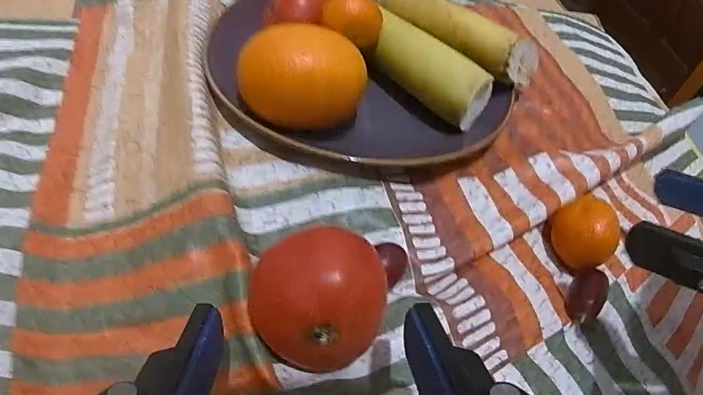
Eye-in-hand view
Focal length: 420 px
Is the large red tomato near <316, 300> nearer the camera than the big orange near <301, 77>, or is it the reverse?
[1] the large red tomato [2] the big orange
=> [1] the large red tomato
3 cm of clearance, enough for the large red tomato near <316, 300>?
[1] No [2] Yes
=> [1] No
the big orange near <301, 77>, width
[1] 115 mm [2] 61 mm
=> [2] 61 mm
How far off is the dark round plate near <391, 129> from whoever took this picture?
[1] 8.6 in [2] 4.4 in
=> [1] 8.6 in
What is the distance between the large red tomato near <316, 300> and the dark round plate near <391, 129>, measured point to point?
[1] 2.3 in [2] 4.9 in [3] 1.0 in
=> [2] 4.9 in
